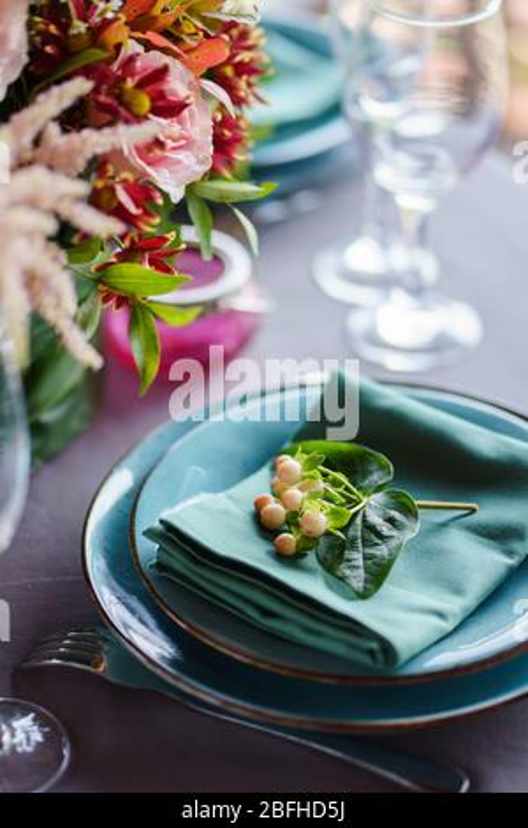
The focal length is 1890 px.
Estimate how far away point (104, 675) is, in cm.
94.7
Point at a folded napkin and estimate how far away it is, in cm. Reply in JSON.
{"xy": [298, 85], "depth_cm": 138.5}
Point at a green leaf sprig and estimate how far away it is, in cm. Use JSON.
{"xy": [342, 511], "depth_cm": 95.5}
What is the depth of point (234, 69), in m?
0.992
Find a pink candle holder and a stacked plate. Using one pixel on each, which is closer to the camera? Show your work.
Pink candle holder: at (208, 293), depth ≈ 115.3 cm
Stacked plate: at (300, 108), depth ≈ 135.8 cm
Depths: 115.3 < 135.8
Closer: pink candle holder
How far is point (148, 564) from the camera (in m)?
0.952
